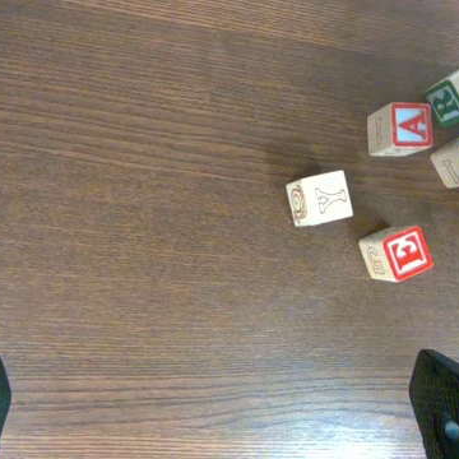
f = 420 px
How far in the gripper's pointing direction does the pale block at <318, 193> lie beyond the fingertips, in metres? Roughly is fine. about 0.18 metres
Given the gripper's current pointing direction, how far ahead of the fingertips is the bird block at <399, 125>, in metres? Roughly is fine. about 0.20 metres
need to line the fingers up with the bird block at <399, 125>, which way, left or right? right
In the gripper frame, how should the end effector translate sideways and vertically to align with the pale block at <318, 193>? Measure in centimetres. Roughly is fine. right by 7 centimetres, then down by 2 centimetres
